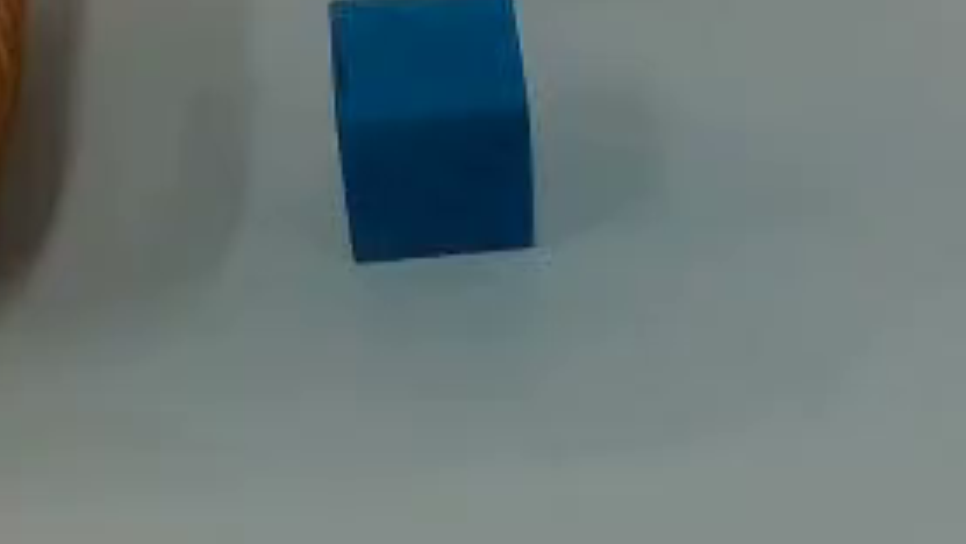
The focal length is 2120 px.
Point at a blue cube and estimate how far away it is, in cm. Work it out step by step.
Position in the image: (434, 102)
Opposite edges: (341, 132), (528, 115)
Size in the image = √((528 - 341)² + (132 - 115)²) = 188 px
True size ≈ 4.7 cm
Depth = focal length · true size / size in the image = 2120 · 4.7 / 188 = 53.0 cm
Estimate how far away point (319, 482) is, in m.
0.515
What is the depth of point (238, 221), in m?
0.577
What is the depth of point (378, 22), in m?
0.551
